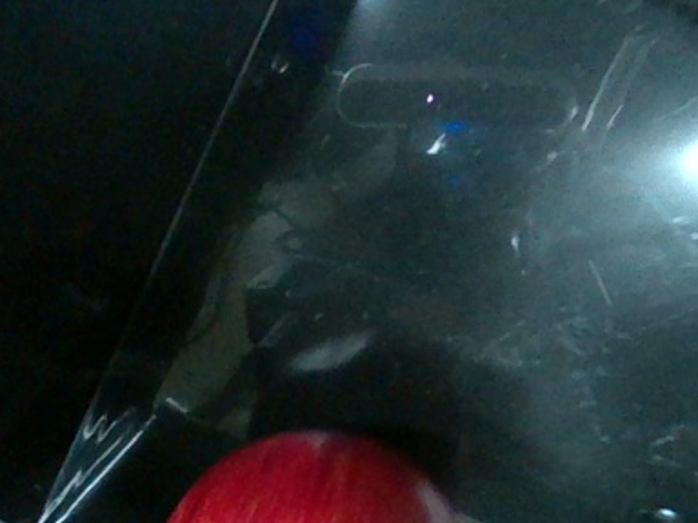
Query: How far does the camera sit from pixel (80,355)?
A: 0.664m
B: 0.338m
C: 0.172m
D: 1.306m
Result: C
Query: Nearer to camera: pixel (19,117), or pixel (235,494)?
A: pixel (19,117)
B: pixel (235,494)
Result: A
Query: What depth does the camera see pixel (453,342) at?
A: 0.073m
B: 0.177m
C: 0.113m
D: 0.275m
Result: B
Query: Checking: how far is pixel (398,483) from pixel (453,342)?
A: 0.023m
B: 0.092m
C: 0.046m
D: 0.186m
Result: C
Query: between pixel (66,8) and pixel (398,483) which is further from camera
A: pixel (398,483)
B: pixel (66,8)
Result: A
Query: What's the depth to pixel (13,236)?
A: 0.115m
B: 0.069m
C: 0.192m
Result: A
